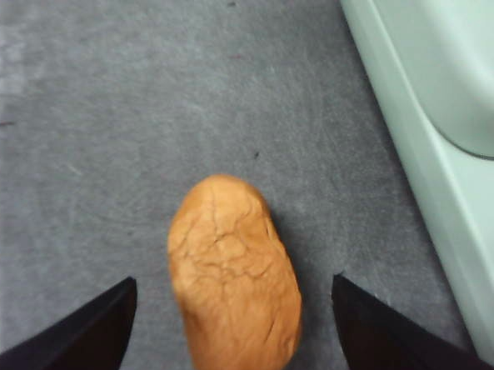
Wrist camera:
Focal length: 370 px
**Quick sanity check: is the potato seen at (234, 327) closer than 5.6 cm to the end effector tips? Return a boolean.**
true

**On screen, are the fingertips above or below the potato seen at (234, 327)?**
above

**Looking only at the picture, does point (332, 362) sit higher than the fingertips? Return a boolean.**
false

